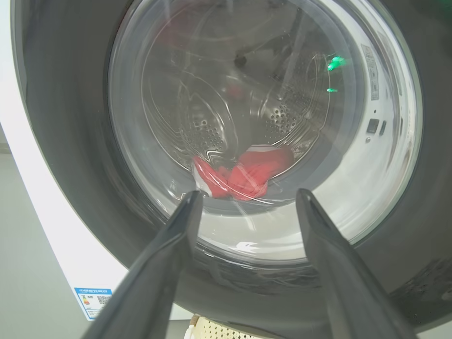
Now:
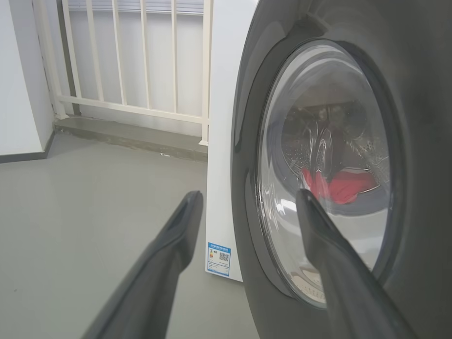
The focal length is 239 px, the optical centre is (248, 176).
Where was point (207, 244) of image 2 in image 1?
[75, 290]
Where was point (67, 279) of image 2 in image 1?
out of view
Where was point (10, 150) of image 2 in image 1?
out of view
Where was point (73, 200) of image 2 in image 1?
out of view
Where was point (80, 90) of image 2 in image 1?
out of view
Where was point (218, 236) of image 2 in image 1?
[86, 279]
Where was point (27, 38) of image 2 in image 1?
out of view
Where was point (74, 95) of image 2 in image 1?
out of view
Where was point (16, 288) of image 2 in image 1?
out of view
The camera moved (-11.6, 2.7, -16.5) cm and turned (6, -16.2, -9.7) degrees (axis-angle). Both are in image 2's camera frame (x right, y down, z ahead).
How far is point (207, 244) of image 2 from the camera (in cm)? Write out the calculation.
In image 1: (75, 290)
Lens distortion: too large to triangulate
Depth ≈ 66.6 cm
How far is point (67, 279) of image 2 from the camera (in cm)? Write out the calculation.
In image 1: out of view, so can't triangulate
Depth ≈ 66.6 cm
